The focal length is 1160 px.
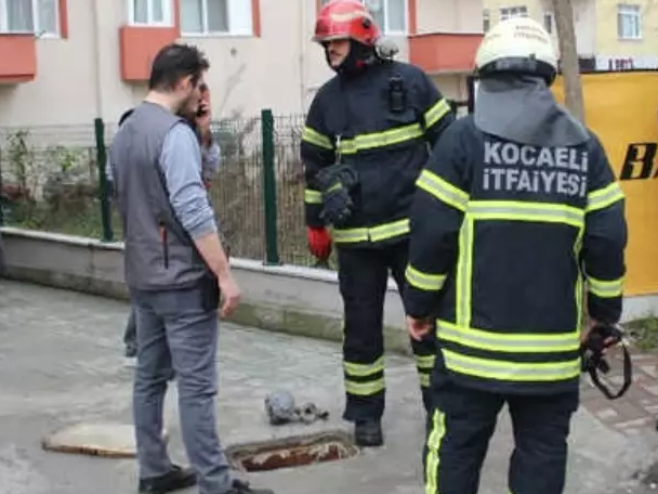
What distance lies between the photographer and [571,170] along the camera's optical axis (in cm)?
395

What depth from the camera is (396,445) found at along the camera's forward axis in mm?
5844

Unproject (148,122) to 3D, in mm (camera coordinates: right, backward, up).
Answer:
(-732, -4777, 506)

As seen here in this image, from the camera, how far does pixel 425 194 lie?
13.3ft

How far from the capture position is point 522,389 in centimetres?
393

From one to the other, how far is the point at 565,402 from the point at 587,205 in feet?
2.32

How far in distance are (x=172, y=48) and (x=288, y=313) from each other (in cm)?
409

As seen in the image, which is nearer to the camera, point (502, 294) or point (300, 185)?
point (502, 294)

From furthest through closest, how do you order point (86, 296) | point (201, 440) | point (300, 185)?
point (86, 296) > point (300, 185) > point (201, 440)

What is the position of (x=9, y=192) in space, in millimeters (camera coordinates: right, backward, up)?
(-3665, -13593, 630)

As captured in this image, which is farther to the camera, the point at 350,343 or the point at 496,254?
the point at 350,343

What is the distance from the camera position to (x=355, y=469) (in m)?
5.56

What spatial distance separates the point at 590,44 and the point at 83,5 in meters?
26.9

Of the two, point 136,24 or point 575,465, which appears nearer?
point 575,465

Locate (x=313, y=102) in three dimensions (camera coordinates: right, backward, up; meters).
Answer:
(-0.08, -5.89, 0.73)

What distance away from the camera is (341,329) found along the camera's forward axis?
8402 mm

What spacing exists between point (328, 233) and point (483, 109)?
1.99m

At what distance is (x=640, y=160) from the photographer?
7413mm

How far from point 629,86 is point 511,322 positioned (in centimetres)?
388

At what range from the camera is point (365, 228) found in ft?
18.6

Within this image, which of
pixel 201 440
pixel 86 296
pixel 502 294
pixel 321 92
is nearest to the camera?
pixel 502 294

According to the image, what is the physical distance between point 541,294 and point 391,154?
6.08 ft

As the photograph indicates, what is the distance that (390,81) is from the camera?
18.3ft
